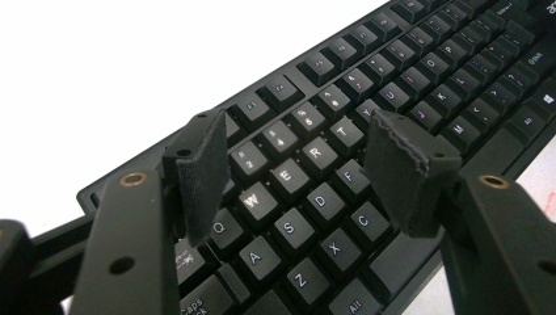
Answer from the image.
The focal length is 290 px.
(1) Distance of point (550, 159) from the lens in cm? Answer in JSON.
Solution: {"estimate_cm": 16.8}
(2) Along the optical axis, what's the offset from point (205, 196) to point (303, 117) in cm? Answer in JSON.
Solution: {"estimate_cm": 6.2}
(3) How far off is point (95, 51) from whoever took this picture in cm? Answer in JSON.
Solution: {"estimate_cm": 18.0}
